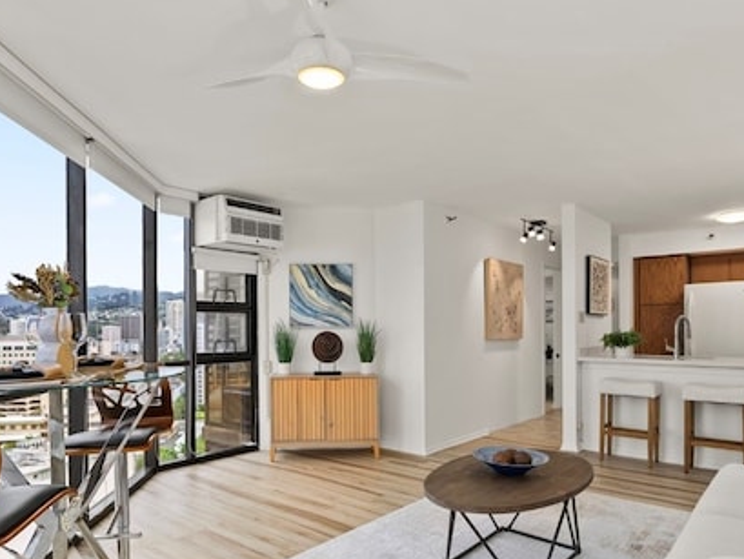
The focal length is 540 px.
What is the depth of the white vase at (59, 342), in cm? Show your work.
Edge pixels: (58, 307), (55, 378)
Real size ~ 25.8 cm
Size in pixels = sqrt((58 - 55)**2 + (378 - 307)**2) = 71 px
Depth = focal length * real size / size in pixels = 540 * 25.8 / 71 = 196.2 cm
